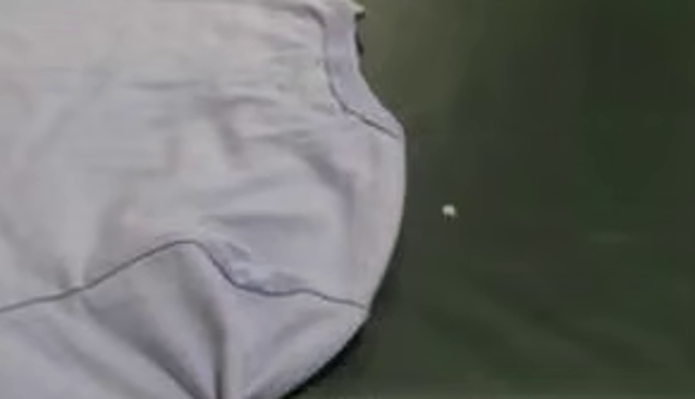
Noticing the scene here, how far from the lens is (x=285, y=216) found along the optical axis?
0.981ft

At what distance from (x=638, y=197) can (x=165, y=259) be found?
0.202 m

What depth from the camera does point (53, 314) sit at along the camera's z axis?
254 mm

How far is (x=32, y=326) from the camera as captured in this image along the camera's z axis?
0.820 feet

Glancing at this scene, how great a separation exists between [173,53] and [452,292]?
0.679ft

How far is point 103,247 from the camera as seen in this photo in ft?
0.898

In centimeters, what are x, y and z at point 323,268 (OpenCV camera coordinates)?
(-0.9, 2.5, 28.4)

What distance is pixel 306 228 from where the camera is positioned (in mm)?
299

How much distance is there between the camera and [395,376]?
0.840ft

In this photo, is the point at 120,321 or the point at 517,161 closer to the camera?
the point at 120,321

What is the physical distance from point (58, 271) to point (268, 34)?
0.699 ft

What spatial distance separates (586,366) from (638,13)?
12.22 inches

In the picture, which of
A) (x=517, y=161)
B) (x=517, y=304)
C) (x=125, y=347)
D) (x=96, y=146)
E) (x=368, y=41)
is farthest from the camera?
(x=368, y=41)

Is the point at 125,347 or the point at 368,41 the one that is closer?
the point at 125,347

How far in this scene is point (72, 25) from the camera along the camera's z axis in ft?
1.435

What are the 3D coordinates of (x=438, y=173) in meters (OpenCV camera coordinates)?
(0.037, -0.011, 0.355)

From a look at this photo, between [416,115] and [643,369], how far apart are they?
168 mm

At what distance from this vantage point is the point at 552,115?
0.404 m

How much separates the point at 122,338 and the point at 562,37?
327 mm

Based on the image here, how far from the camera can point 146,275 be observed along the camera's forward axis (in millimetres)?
263

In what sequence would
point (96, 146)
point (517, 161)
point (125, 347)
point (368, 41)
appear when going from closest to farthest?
point (125, 347)
point (96, 146)
point (517, 161)
point (368, 41)

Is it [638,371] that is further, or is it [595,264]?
[595,264]

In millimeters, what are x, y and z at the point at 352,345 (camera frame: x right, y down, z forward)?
(1, 49, 268)
